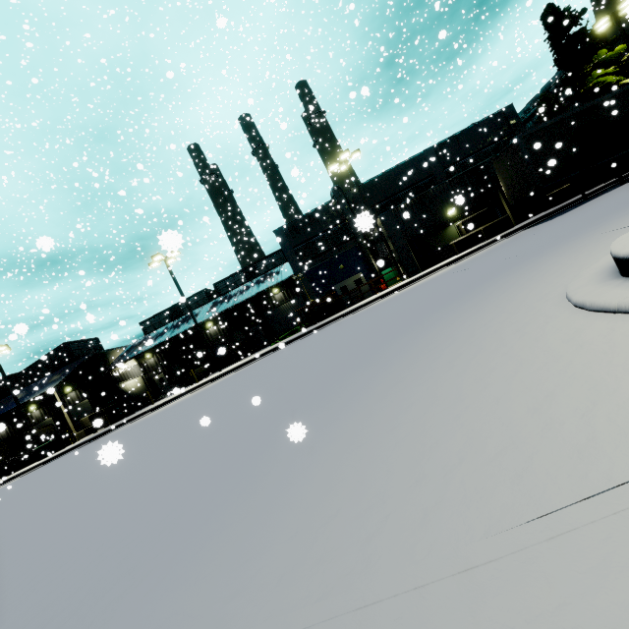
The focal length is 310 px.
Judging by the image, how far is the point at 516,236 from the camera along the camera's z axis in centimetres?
1539

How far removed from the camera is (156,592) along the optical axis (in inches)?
64.1

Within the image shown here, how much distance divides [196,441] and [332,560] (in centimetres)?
402

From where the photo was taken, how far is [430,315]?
546cm

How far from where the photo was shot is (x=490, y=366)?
2334 mm

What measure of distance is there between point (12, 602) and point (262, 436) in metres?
2.16

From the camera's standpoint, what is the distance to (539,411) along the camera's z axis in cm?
154

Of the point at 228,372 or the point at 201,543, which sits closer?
the point at 201,543

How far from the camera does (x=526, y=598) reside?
0.83m

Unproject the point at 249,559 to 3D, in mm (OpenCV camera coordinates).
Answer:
(-316, 1184, 1519)

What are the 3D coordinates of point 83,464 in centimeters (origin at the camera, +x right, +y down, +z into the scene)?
(-709, 459, 963)

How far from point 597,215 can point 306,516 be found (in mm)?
10252

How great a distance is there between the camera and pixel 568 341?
212cm

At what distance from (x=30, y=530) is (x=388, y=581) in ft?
18.8

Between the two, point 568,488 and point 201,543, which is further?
point 201,543

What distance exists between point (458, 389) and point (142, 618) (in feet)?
7.08

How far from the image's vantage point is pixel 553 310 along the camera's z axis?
112 inches

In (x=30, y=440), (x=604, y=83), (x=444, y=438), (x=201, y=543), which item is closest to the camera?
(x=444, y=438)

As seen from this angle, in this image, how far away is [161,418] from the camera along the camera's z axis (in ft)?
40.0

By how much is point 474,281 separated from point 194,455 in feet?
21.3

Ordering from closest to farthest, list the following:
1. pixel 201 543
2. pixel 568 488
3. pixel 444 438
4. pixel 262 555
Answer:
1. pixel 568 488
2. pixel 262 555
3. pixel 444 438
4. pixel 201 543

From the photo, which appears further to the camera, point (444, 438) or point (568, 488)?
point (444, 438)

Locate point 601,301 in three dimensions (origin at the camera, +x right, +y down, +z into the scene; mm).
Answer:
(2098, -97, 2295)
